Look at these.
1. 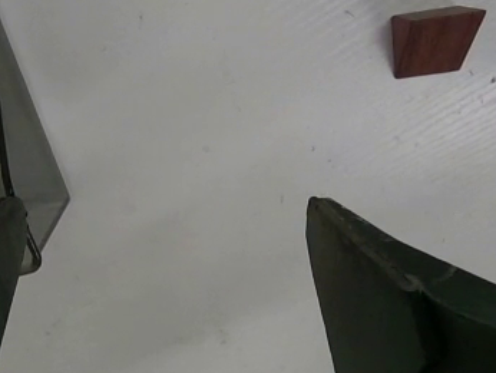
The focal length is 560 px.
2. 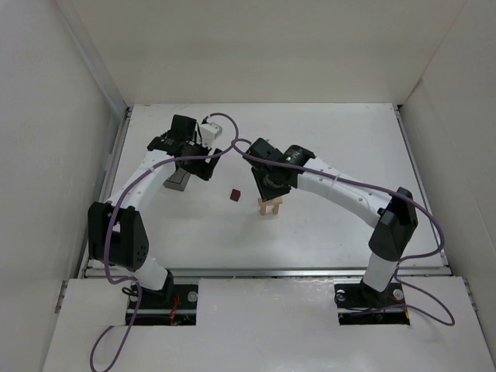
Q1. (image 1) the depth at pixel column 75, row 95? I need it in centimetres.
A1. 25.8 cm

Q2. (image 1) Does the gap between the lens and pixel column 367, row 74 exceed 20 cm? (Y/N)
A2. Y

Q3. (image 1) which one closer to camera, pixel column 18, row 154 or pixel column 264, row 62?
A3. Pixel column 18, row 154

